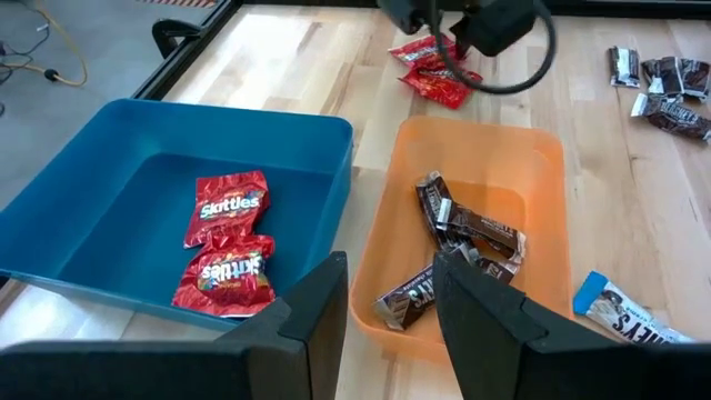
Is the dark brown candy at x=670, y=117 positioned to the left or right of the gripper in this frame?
right

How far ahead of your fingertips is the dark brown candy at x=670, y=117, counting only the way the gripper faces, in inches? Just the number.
10.6

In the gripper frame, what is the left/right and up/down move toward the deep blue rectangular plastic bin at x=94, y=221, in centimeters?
left 26.6, then down 7.8

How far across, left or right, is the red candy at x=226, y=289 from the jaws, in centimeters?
left 11.4

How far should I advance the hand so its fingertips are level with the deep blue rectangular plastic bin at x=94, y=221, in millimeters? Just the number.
220

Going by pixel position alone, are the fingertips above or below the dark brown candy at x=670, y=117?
below

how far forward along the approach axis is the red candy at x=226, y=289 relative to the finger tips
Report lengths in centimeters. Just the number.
14.4

